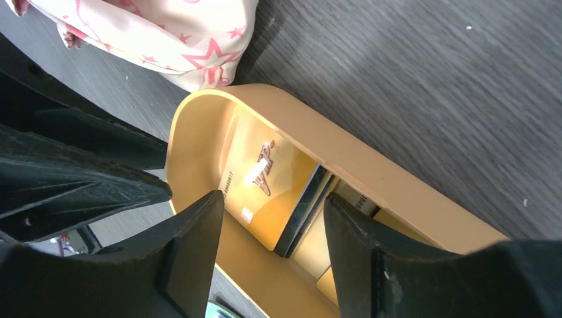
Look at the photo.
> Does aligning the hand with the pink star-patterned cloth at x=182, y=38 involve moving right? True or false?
False.
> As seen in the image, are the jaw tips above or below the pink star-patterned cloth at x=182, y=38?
Below.
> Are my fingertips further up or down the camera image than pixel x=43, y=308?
Up.
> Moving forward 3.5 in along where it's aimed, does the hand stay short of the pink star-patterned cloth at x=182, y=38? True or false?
False.
